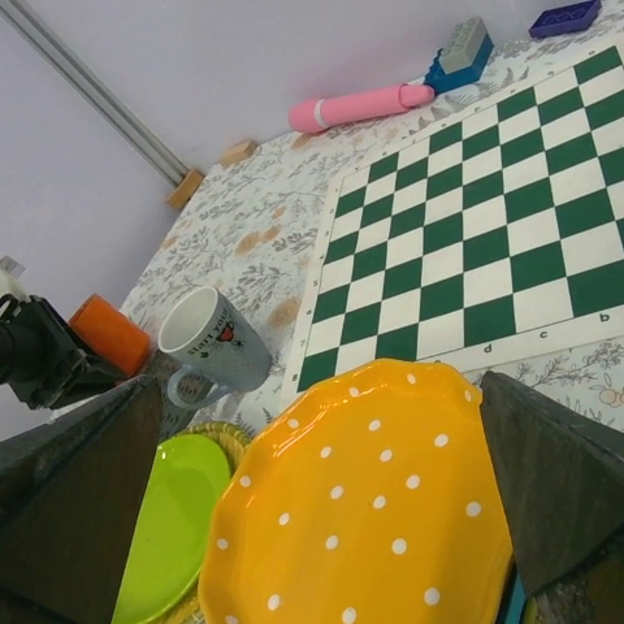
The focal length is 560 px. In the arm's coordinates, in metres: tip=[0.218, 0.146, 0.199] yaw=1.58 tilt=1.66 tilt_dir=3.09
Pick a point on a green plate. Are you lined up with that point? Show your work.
Green plate: pixel (189, 480)
Where the gripper would land if it went straight down: (569, 606)
Error right in the image ≈ -0.258 m
Error up in the image ≈ 0.141 m
Image right, in the arm's axes = (cos(yaw), sin(yaw)) = (cos(1.58), sin(1.58)) = (-0.009, 1.000)
Image up, in the arm's axes = (-sin(yaw), cos(yaw)) = (-1.000, -0.009)
Move = error right * image right + error up * image up = -0.258 * (-0.009, 1.000) + 0.141 * (-1.000, -0.009) = (-0.139, -0.259) m
Target = tip + move = (0.218, 0.146) + (-0.139, -0.259) = (0.079, -0.113) m
Length of the move = sqrt((-0.139)^2 + (-0.259)^2) = 0.294 m
Lined up (within 0.02 m)? 0.294 >= 0.02, so no
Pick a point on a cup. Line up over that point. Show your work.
Cup: pixel (208, 337)
Where the gripper would land if it went straight down: (569, 606)
Error right in the image ≈ -0.195 m
Error up in the image ≈ 0.220 m
Image right, in the arm's axes = (cos(yaw), sin(yaw)) = (cos(1.58), sin(1.58)) = (-0.009, 1.000)
Image up, in the arm's axes = (-sin(yaw), cos(yaw)) = (-1.000, -0.009)
Move = error right * image right + error up * image up = -0.195 * (-0.009, 1.000) + 0.220 * (-1.000, -0.009) = (-0.218, -0.197) m
Target = tip + move = (0.218, 0.146) + (-0.218, -0.197) = (0.000, -0.051) m
Length of the move = sqrt((-0.218)^2 + (-0.197)^2) = 0.294 m
Lined up already (within 0.02 m)? 0.294 >= 0.02, so no
